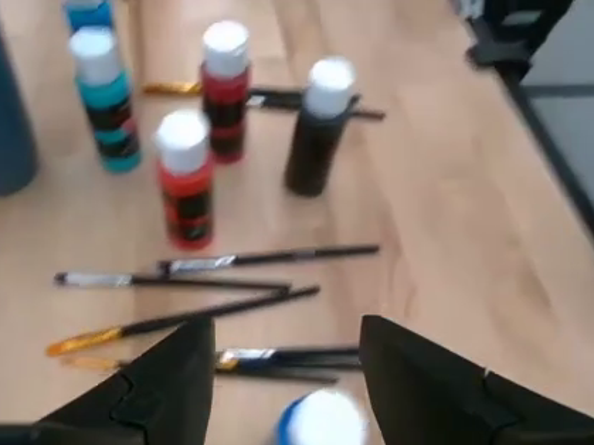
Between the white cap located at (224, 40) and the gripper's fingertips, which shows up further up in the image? The white cap located at (224, 40) is further up in the image.
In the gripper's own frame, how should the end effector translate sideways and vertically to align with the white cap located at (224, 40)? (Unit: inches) In gripper coordinates, pointing the fingers straight at the white cap located at (224, 40) calls for a shift of 1.0 in to the left and 3.4 in up.
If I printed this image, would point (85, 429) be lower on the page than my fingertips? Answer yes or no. Yes.
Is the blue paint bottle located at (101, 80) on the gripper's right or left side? Hmm, left.
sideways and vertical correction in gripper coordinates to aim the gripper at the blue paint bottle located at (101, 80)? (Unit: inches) The gripper should go 3.9 in to the left and 2.5 in up.
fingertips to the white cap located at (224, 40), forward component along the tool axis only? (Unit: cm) The white cap located at (224, 40): 20.7 cm.
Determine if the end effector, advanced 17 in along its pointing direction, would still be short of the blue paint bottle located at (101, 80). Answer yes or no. No
